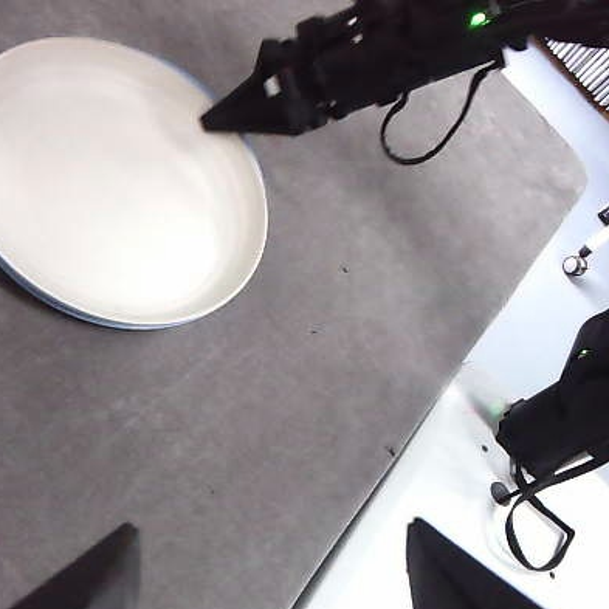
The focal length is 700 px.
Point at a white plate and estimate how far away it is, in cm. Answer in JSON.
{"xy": [101, 178], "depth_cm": 49.4}
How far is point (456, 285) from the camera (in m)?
0.664
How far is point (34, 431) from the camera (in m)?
0.390
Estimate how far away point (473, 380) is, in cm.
60.5
